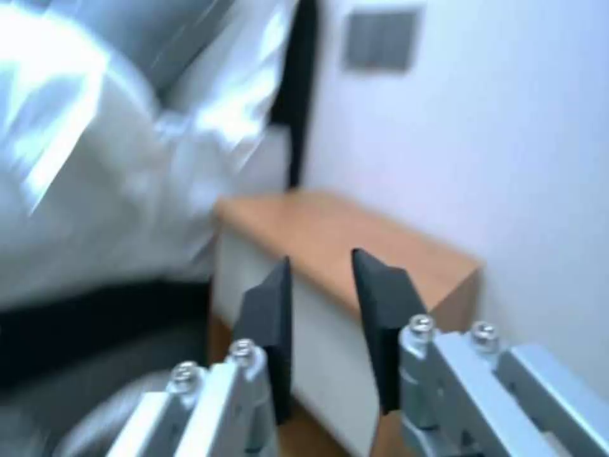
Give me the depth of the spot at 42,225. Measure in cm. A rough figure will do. 40cm
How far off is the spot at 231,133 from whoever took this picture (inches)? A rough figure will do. 25in
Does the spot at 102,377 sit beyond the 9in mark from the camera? Yes
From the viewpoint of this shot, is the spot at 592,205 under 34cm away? No
